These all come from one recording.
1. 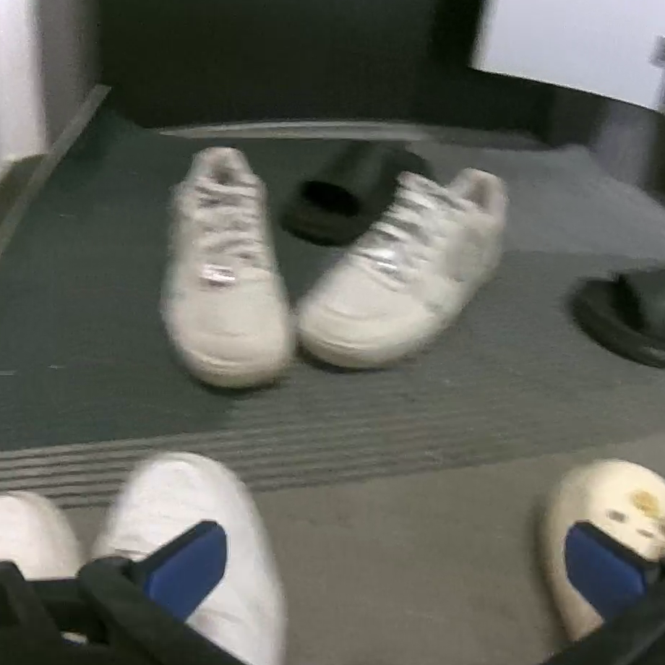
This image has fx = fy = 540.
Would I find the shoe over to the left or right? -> Left
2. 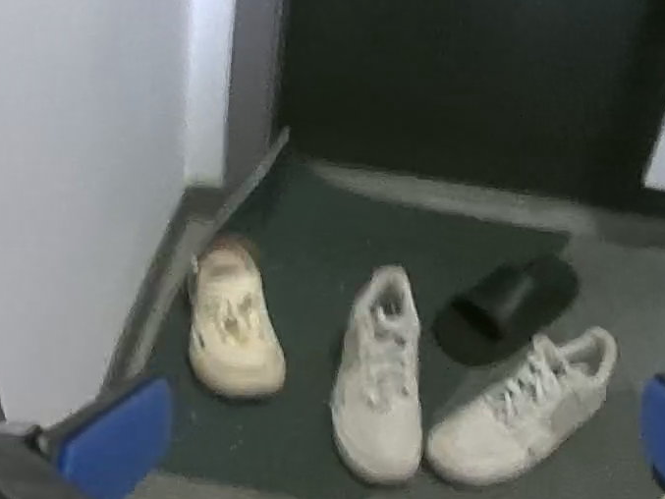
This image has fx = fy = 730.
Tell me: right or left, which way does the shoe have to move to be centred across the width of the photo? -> Left
